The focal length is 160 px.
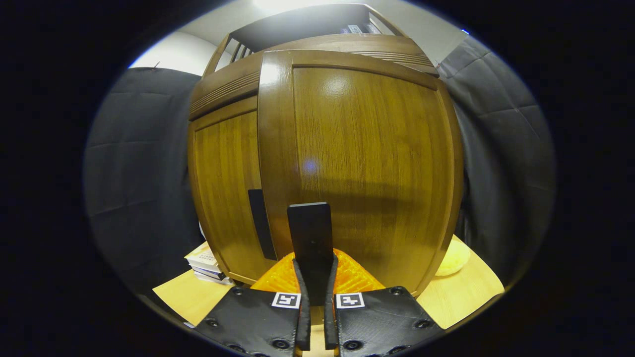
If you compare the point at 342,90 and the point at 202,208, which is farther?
the point at 202,208

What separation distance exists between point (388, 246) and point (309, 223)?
0.104 meters

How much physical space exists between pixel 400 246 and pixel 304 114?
0.600 ft

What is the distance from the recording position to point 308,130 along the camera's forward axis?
0.135m

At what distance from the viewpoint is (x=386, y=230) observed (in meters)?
0.145

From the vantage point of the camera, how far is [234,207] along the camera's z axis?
0.645 feet

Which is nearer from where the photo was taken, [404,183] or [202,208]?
[404,183]

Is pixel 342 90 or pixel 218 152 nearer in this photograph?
pixel 342 90

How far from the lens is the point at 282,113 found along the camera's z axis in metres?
0.129

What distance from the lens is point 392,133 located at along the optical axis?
0.128 metres

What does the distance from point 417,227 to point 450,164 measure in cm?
8.6

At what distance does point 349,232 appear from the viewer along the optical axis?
0.149m

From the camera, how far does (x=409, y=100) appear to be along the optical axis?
11.9 cm

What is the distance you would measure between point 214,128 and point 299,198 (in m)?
0.168

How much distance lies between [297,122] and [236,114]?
0.094m

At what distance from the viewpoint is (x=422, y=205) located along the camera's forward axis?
0.136m

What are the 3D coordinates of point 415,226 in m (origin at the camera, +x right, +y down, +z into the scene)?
(0.103, 0.053, 0.141)

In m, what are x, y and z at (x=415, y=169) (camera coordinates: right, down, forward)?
(0.092, -0.014, 0.131)

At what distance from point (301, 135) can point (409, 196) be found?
12.1 centimetres

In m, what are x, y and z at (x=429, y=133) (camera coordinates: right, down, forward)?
(0.109, -0.055, 0.123)

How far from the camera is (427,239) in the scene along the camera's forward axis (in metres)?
0.142
